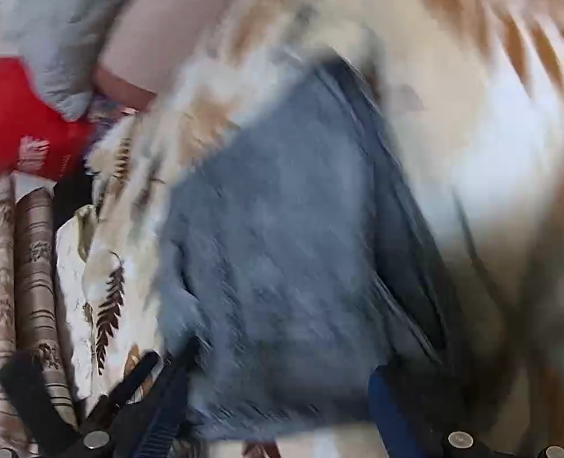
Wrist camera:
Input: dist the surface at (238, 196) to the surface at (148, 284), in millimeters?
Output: Roughly 265 mm.
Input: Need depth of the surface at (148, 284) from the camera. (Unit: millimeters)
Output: Around 420 mm.
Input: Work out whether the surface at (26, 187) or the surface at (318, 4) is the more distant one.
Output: The more distant is the surface at (26, 187).
